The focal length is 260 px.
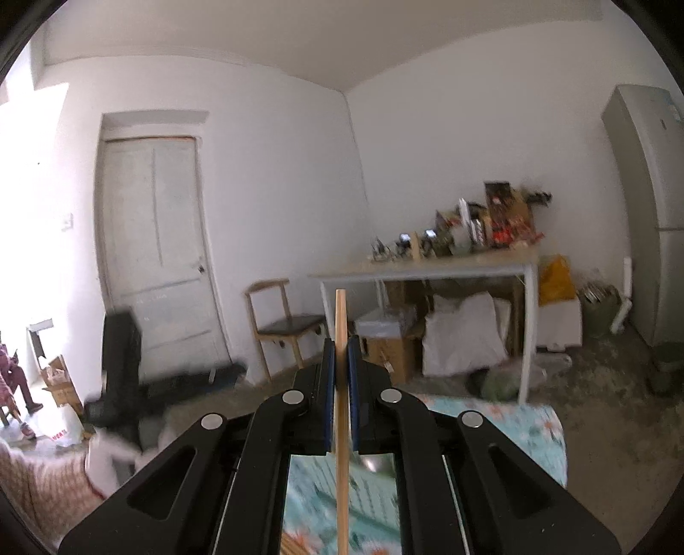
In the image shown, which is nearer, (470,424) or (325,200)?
(470,424)

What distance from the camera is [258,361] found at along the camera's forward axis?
5.976ft

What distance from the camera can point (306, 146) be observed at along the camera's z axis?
2249mm

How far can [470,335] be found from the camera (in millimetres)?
1395

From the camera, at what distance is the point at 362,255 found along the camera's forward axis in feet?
8.715

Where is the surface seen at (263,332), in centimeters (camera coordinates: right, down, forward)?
(-49.2, 32.8, 166.2)

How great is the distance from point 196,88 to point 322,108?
4.585ft

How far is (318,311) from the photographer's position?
7.243 ft

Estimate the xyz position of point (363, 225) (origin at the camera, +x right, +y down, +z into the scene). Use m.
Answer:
(0.258, -0.593, 2.698)

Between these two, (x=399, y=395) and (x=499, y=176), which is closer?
(x=399, y=395)

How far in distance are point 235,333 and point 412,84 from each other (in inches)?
110.49

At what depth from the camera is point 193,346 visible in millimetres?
1677

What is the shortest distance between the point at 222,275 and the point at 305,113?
1794 mm

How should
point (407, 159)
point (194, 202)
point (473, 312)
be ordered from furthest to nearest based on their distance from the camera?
point (407, 159) > point (194, 202) > point (473, 312)

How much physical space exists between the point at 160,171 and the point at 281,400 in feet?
6.888

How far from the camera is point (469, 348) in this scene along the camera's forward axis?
1.396 metres

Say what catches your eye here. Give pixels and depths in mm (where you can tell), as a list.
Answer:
- flowered cloth [513,431]: 310 mm
- fridge [650,205]
- door [157,252]: 1520 mm

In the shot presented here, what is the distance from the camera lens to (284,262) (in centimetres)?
203.7
